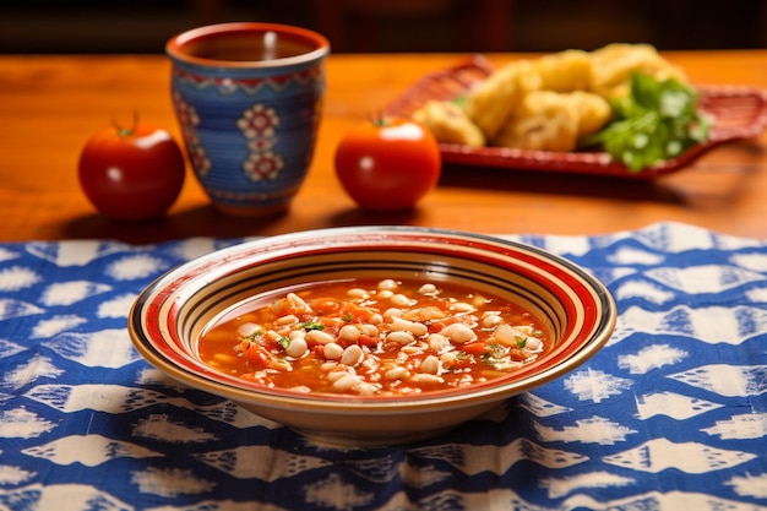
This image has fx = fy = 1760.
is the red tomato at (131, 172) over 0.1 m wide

no

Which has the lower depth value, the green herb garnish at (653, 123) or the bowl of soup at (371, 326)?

the bowl of soup

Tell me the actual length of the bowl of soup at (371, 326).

about 0.246 m

